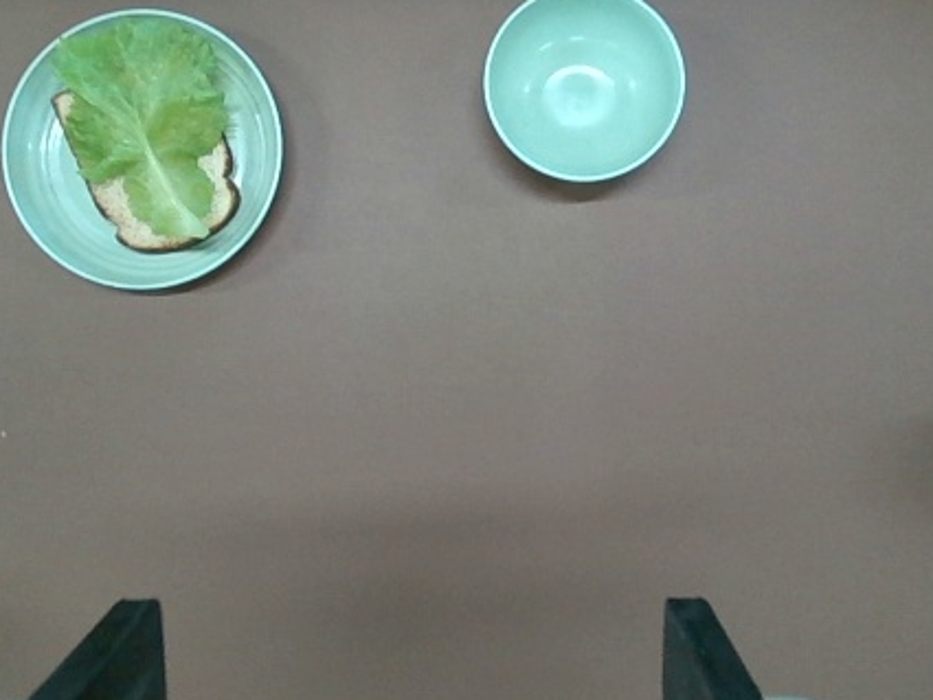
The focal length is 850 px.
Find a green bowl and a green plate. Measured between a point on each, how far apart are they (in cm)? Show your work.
Green bowl: pixel (582, 73), depth ≈ 60.8 cm
Green plate: pixel (51, 198), depth ≈ 60.9 cm
Difference in the image plane ≈ 39.2 cm
Depth difference = 60.9 - 60.8 = 0.1 cm
Distance = √(difference in the image plane² + depth difference²) = √(39.2² + 0.1²) = 39.2 cm
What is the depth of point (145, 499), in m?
0.619
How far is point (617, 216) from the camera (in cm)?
62.1
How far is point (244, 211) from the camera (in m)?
0.612
